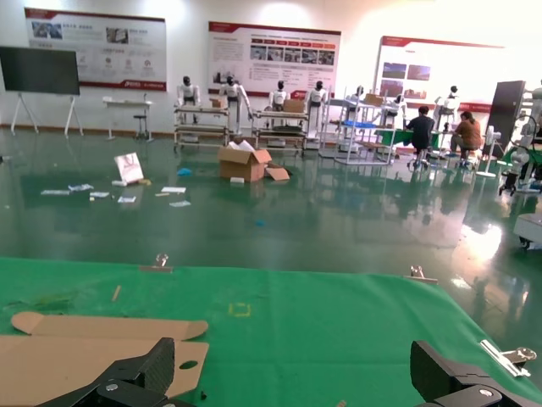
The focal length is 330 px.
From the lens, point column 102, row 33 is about 5.94 m away.
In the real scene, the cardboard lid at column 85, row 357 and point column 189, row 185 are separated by 3.89 m, point to point.
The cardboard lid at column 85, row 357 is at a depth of 0.46 m.
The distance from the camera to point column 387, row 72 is 6.28 m.
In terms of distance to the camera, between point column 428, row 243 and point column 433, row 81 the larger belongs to point column 433, row 81.
